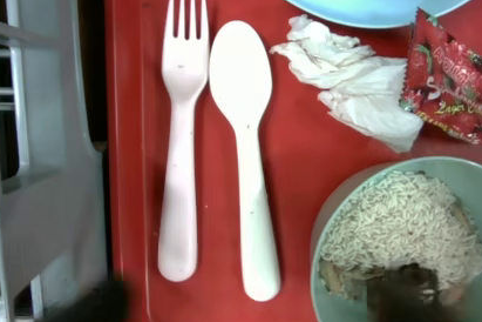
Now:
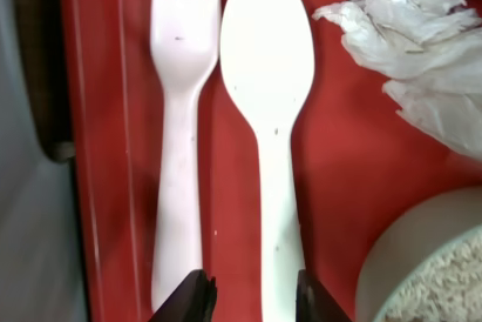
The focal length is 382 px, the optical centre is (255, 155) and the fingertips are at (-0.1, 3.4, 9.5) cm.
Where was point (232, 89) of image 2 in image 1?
[217, 99]
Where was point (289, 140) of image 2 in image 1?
[257, 133]
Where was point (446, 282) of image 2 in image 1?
[373, 234]
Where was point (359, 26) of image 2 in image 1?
[299, 56]
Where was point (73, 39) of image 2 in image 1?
[112, 67]
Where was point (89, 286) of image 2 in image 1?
[113, 246]
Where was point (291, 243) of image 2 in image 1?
[262, 207]
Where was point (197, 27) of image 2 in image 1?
[193, 59]
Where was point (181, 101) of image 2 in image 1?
[182, 108]
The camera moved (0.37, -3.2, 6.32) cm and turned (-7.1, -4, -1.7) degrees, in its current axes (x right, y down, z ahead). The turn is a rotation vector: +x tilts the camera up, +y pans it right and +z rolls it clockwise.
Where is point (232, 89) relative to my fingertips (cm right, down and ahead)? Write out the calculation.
Match in image 1: (217, 99)
Lens distortion: small
Without the rotation = (217, 99) rotated by (7.1, 4, 1.7) degrees = (246, 49)
Disparity in y = 49 − 89 = -40 px
Pixels from centre = 49 − 155 = -106 px
Depth = (focal length × move down − pixels from centre × move ahead) ÷ disparity = (382 × (-3.2) − (-106) × 6.32) ÷ (-40) = (-1222.4 − (-669.92)) ÷ (-40) = -552.48 ÷ (-40) = 13.8 cm
Right of the camera = (x − centre x) × depth ÷ focal length = (232 − 255) × 13.8 ÷ 382 = -0.8 cm
Down from the camera = (y − centre y) × depth ÷ focal length = (89 − 155) × 13.8 ÷ 382 = -2.4 cm
Offset = (right, down, depth) − fingertips = (-0.8, -2.4, 13.8) − (-0.1, 3.4, 9.5) = (-0.7, -5.8, 4.3) cm
Is that point where the fingertips would close? no
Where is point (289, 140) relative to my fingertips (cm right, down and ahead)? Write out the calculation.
Match in image 1: (257, 133)
Lens distortion: small
Without the rotation = (257, 133) rotated by (7.1, 4, 1.7) degrees = (285, 85)
Disparity in y = 85 − 140 = -55 px
Pixels from centre = 85 − 155 = -70 px
Depth = (focal length × move down − pixels from centre × move ahead) ÷ disparity = (382 × (-3.2) − (-70) × 6.32) ÷ (-55) = (-1222.4 − (-442.4)) ÷ (-55) = -780 ÷ (-55) = 14.2 cm
Right of the camera = (x − centre x) × depth ÷ focal length = (289 − 255) × 14.2 ÷ 382 = 1.3 cm
Down from the camera = (y − centre y) × depth ÷ focal length = (140 − 155) × 14.2 ÷ 382 = -0.6 cm
Offset = (right, down, depth) − fingertips = (1.3, -0.6, 14.2) − (-0.1, 3.4, 9.5) = (1.4, -4.0, 4.7) cm
Is that point where the fingertips would close? no
